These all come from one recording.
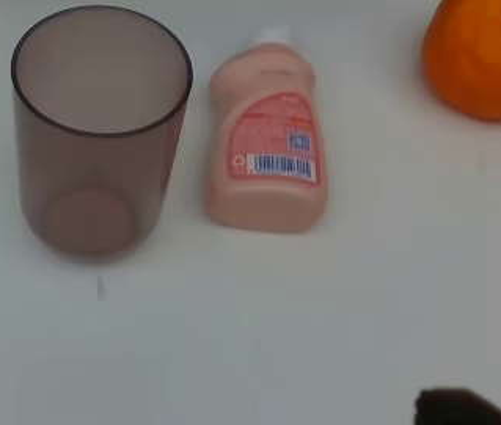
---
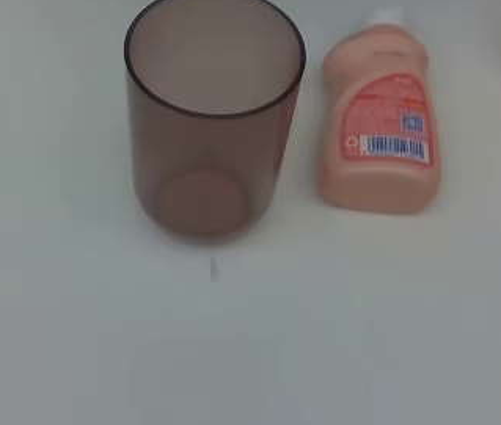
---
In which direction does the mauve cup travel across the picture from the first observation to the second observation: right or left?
Right.
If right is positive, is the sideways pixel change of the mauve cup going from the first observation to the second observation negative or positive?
Positive.
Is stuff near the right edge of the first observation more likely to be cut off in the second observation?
Yes.
